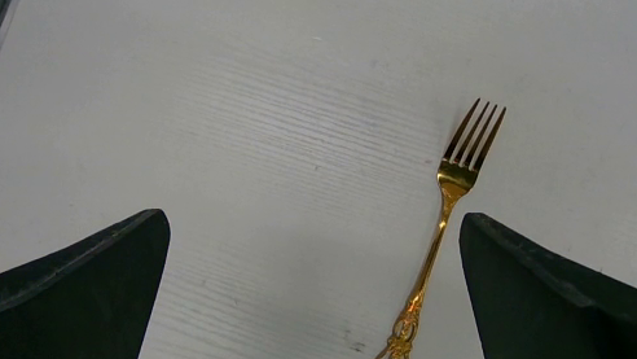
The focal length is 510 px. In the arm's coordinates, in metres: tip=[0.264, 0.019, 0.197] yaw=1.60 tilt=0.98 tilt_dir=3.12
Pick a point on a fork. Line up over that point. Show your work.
Fork: at (442, 233)
Where the gripper would land: (303, 216)
Error right in the picture ≈ 0.093 m
Error up in the picture ≈ -0.011 m
Picture right, in the arm's axes = (cos(yaw), sin(yaw)) = (cos(1.60), sin(1.60)) = (-0.029, 1.000)
Picture up, in the arm's axes = (-sin(yaw), cos(yaw)) = (-1.000, -0.029)
Move = error right × picture right + error up × picture up = 0.093 × (-0.029, 1.000) + (-0.011) × (-1.000, -0.029) = (0.008, 0.093) m
Target = tip + move = (0.264, 0.019) + (0.008, 0.093) = (0.272, 0.112) m
Distance to move = √(0.008² + 0.093²) = 0.093 m
Lined up before moving (within 0.02 m)? 0.093 ≥ 0.02, so no
